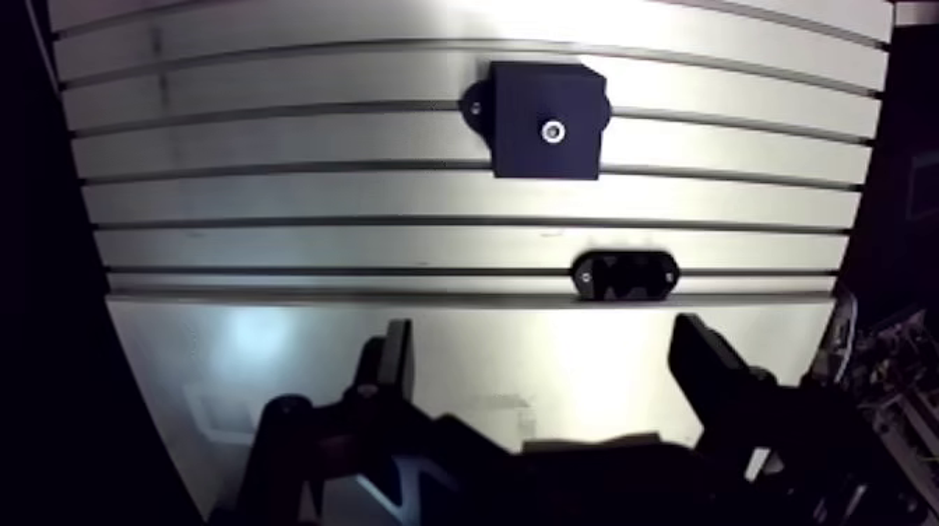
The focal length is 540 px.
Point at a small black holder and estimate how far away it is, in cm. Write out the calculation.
Pixel: (625, 276)
Edges: (624, 249), (624, 300)
Apparent span = 300 - 249 = 51 px
Physical span: about 4.5 cm
Distance = focal length * physical span / apparent span = 540 * 4.5 / 51 = 47.6 cm
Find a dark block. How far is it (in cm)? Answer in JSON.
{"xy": [545, 86], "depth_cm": 33.4}
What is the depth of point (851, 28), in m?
0.351
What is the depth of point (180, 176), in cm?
44.1
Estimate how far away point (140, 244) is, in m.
0.472
